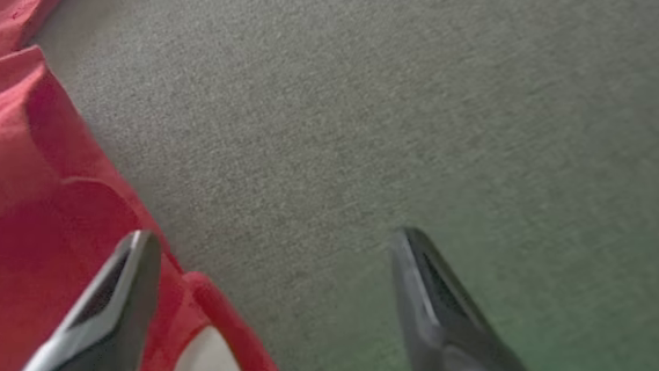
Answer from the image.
1. Point (313, 28) or point (265, 209): which one is farther away from the camera?
Point (313, 28).
2. Could you estimate how far point (458, 267) is from the camera?
12.5 centimeters.
3. Distance of point (231, 201) from the lens?
14.1 centimeters.
4. What's the z-distance of point (365, 108) from the camera?
14.9 centimeters.
5. How much distance separates the camera from point (414, 60)?
15.5 centimeters.
6. Guess how far point (329, 43) is from the lens.
16.6 centimeters.
